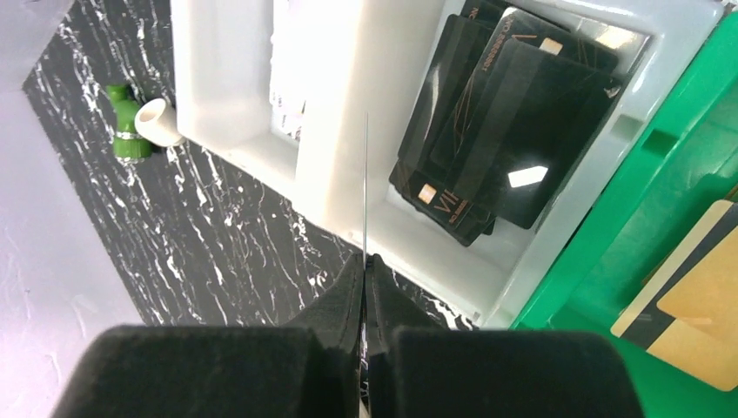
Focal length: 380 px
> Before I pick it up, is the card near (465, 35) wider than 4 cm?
no
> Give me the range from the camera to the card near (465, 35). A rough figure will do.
about 19 cm
